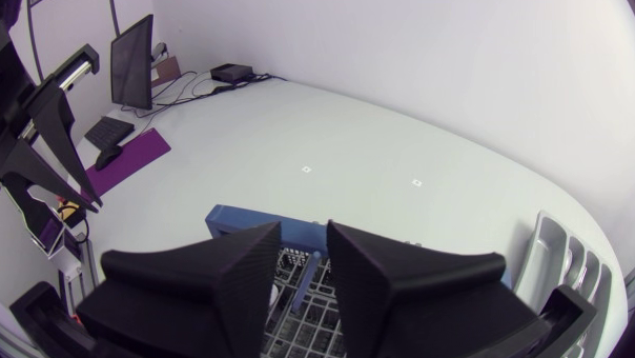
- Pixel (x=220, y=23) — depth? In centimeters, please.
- Around 103.7 cm
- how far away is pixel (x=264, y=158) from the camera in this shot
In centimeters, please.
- Around 54.9 cm
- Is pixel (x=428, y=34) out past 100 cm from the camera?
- No
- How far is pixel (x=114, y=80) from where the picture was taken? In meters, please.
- Around 0.881 m
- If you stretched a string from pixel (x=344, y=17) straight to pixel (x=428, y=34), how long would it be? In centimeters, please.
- Around 27.6 cm
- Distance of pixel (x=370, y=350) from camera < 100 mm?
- Yes
